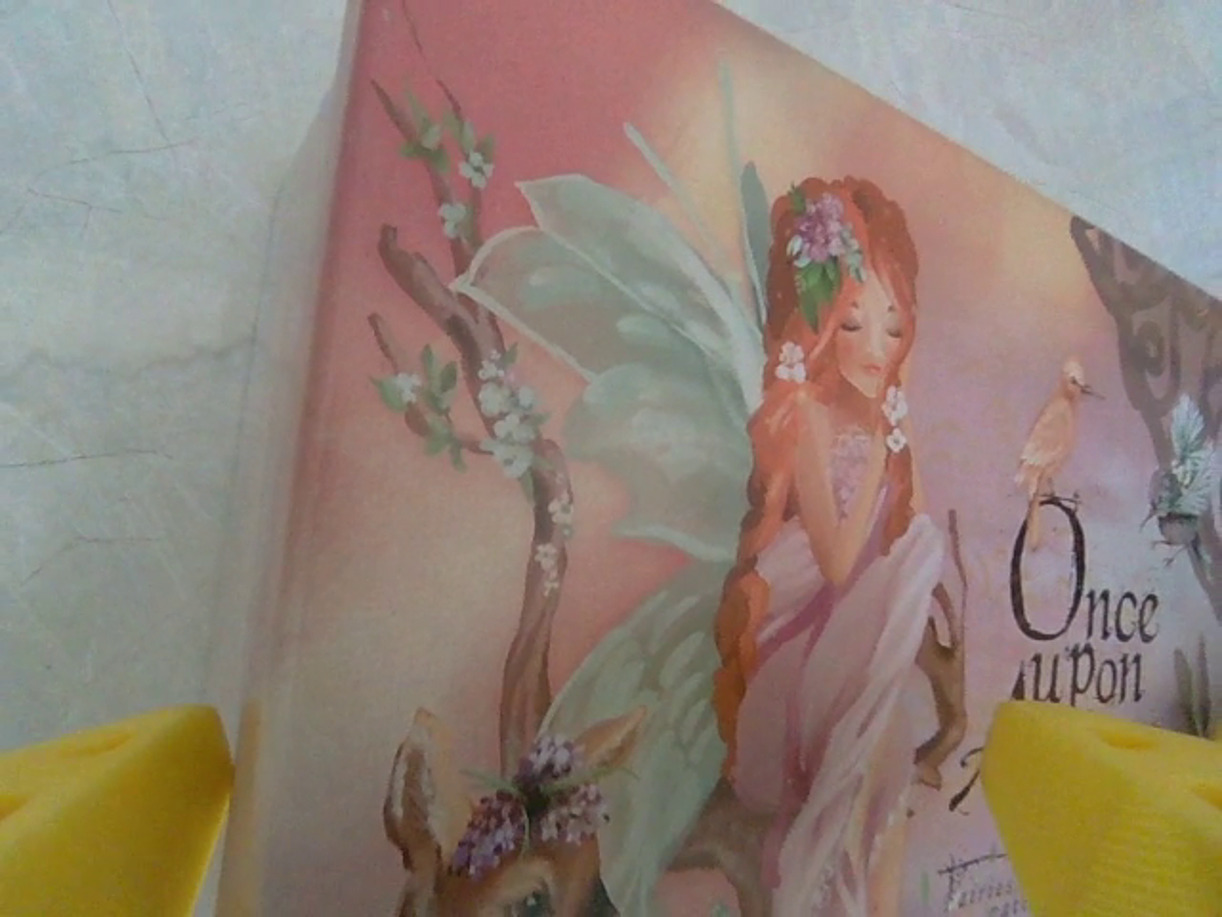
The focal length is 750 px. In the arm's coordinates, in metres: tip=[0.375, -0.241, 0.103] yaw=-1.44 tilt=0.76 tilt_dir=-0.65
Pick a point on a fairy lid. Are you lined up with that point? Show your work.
Fairy lid: pixel (631, 383)
Where the gripper would land if lowered vertically: (606, 744)
Error right in the image ≈ -0.001 m
Error up in the image ≈ 0.044 m
Image right, in the arm's axes = (cos(yaw), sin(yaw)) = (cos(-1.44), sin(-1.44)) = (0.130, -0.991)
Image up, in the arm's axes = (-sin(yaw), cos(yaw)) = (0.991, 0.130)
Move = error right · image right + error up · image up = -0.001 · (0.130, -0.991) + 0.044 · (0.991, 0.130) = (0.043, 0.007) m
New position = tip + move = (0.375, -0.241) + (0.043, 0.007) = (0.418, -0.234) m
Distance to move = √(0.043² + 0.007²) = 0.044 m
Lined up (within 0.02 m)? 0.044 ≥ 0.02, so no
